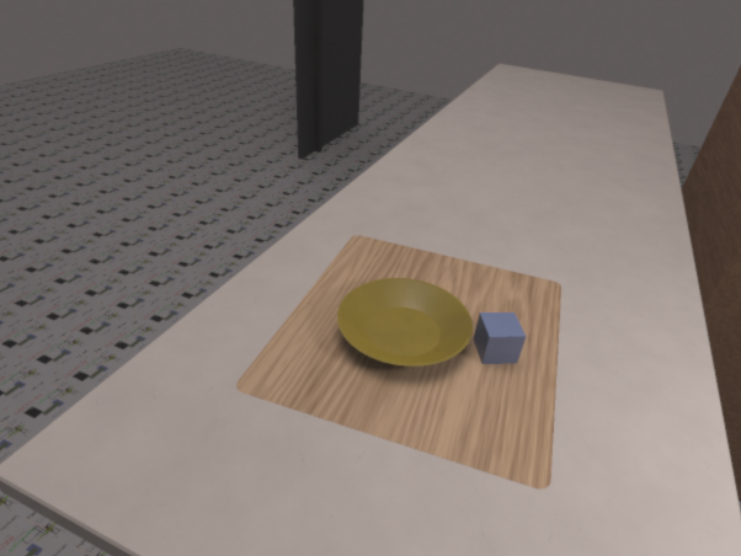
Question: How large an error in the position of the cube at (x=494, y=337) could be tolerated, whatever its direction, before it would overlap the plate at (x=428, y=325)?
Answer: roughly 0.5 cm

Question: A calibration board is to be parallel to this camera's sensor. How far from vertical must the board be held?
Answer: roughly 35°

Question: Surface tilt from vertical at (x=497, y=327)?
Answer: roughly 90°

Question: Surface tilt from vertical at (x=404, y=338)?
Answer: roughly 90°

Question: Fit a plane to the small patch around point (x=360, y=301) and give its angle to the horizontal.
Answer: roughly 34°

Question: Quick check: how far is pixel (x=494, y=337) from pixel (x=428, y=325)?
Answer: roughly 8.4 cm

